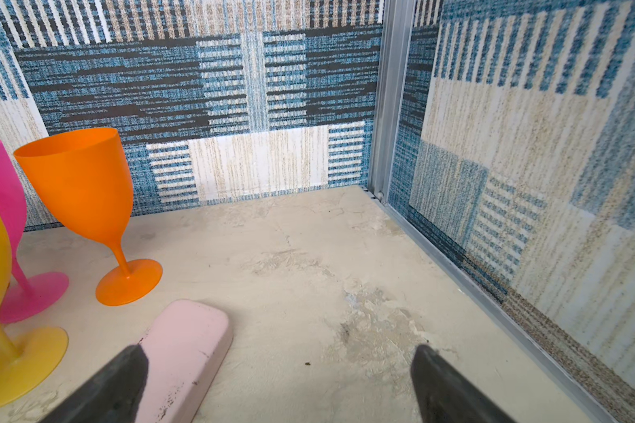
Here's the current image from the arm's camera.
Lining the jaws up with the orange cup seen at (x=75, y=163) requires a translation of 0.174 metres left and 0.017 metres up.
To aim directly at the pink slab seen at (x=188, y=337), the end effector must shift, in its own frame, down.
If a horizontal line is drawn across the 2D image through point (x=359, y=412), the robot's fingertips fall above it.
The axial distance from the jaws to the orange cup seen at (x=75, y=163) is 0.159 metres.
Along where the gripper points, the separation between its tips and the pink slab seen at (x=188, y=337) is 0.104 metres.
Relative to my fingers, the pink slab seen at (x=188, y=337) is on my left.
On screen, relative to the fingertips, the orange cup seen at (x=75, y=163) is higher.
